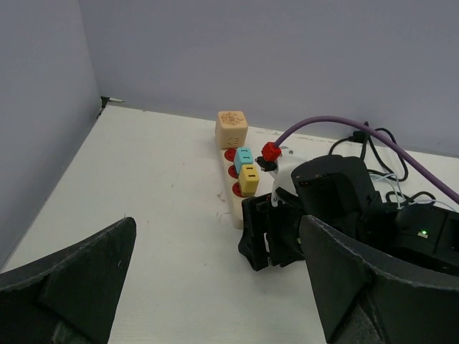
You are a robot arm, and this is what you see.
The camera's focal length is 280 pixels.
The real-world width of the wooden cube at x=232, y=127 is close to 6.5 cm.
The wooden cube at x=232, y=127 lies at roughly 54.1 cm from the camera.
